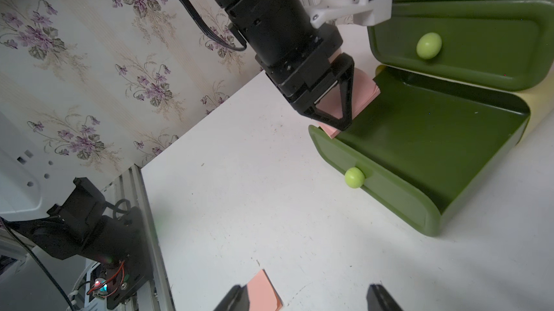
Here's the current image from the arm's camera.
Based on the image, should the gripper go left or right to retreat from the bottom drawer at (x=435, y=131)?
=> Left
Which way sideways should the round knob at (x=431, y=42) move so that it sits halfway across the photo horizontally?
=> Left
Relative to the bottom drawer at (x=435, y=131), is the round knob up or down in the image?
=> Up
